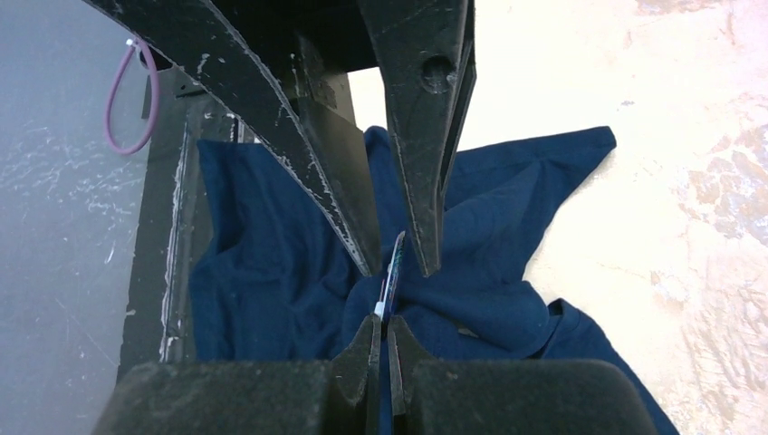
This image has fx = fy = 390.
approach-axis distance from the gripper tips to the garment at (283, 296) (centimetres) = 12.4
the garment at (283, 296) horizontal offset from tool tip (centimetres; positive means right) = -8.8
